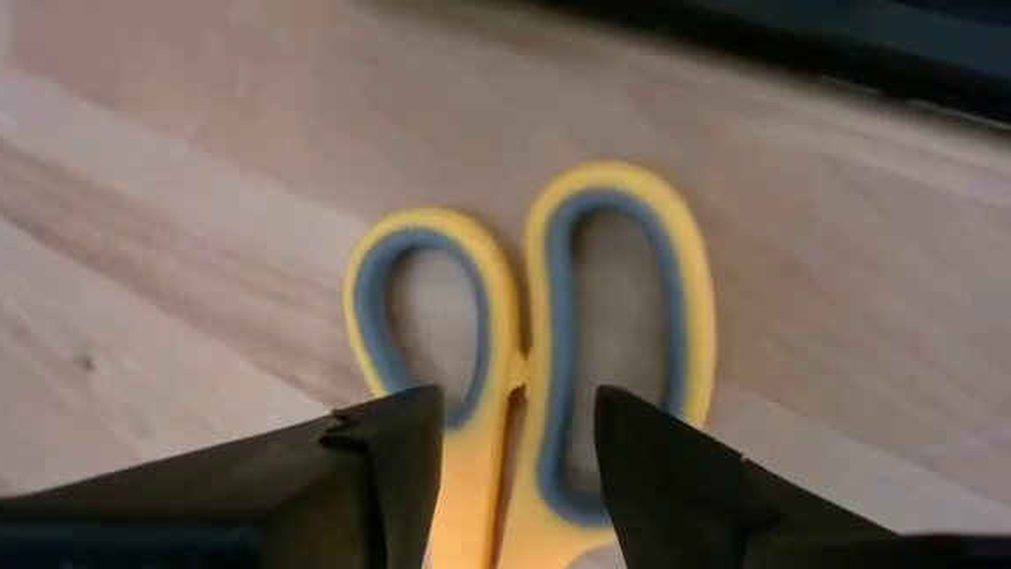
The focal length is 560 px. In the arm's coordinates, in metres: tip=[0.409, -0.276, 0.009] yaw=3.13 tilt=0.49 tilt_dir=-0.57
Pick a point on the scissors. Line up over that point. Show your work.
Scissors: pixel (540, 363)
Where the gripper would land: (522, 413)
Gap right in the picture ≈ 0.004 m
Gap up in the picture ≈ 0.010 m
Picture right, in the arm's axes = (cos(yaw), sin(yaw)) = (cos(3.13), sin(3.13)) = (-1.000, 0.012)
Picture up, in the arm's axes = (-sin(yaw), cos(yaw)) = (-0.012, -1.000)
Move = gap right × picture right + gap up × picture up = 0.004 × (-1.000, 0.012) + 0.010 × (-0.012, -1.000) = (-0.004, -0.010) m
Target = tip + move = (0.409, -0.276) + (-0.004, -0.010) = (0.405, -0.286) m
Length of the move = √((-0.004)² + (-0.010)²) = 0.011 m
Lined up before moving (within 0.02 m)? 0.011 < 0.02, so yes
